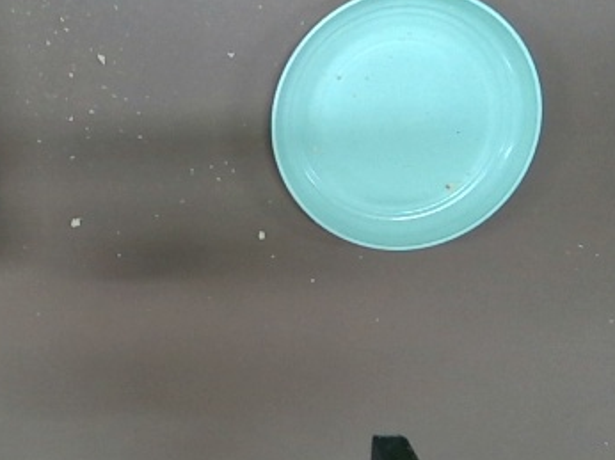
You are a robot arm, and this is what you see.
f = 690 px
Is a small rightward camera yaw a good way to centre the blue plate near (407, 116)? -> yes
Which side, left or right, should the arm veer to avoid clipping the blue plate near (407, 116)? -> left
